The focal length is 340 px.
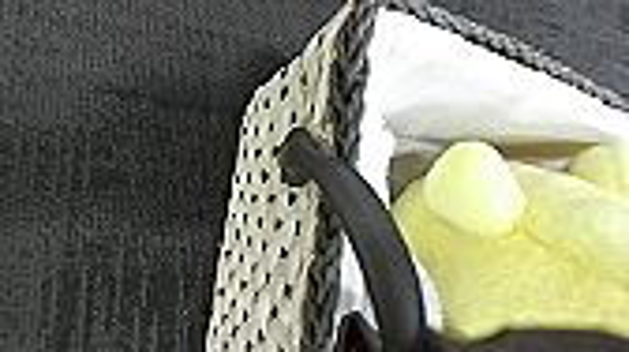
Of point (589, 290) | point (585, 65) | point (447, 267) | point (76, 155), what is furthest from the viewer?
point (585, 65)

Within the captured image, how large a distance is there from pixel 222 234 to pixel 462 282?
187mm

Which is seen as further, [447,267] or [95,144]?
[95,144]

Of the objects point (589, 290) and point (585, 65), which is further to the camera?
point (585, 65)

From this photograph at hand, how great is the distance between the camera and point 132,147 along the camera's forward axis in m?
0.26

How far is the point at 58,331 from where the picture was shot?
23.2 centimetres

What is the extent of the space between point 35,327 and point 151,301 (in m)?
0.07

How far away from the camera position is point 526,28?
46.7 centimetres

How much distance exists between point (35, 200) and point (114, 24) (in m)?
0.14

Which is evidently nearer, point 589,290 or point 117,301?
point 589,290

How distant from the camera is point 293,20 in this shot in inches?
12.59

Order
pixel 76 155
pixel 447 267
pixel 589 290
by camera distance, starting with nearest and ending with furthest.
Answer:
pixel 589 290 < pixel 447 267 < pixel 76 155

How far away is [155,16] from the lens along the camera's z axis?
10.43 inches

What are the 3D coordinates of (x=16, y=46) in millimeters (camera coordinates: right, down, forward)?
(-199, -94, 226)

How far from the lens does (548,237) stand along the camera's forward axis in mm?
168

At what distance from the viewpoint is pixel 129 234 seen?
0.25 meters

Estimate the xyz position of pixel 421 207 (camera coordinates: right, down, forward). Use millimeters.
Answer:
(71, 14, 214)

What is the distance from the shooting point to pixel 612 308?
14.0cm

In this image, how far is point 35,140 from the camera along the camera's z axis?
0.23 meters

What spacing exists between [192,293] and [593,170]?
305 millimetres

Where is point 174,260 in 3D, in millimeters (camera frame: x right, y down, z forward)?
(-108, 60, 267)

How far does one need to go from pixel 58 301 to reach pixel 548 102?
34.6cm

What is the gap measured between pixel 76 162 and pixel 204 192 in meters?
0.09
